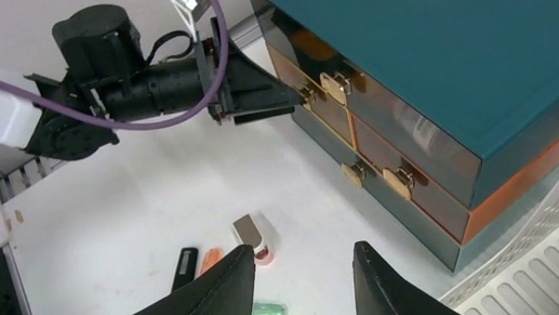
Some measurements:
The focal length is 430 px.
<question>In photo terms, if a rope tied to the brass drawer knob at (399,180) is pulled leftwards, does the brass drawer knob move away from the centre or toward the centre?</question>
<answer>toward the centre</answer>
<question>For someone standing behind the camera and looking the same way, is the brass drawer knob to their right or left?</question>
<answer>right</answer>
